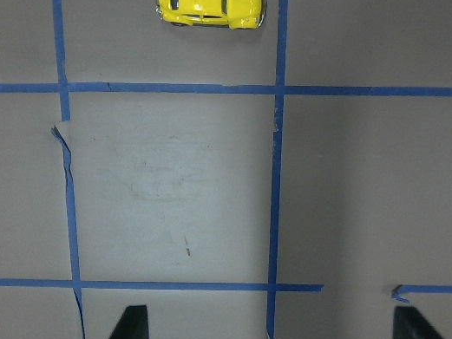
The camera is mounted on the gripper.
Prompt: fingers to the car at x=210, y=3 how far
1) 33.4 cm
2) 50.9 cm
3) 14.3 cm
4) 21.9 cm
Response: 1) 33.4 cm

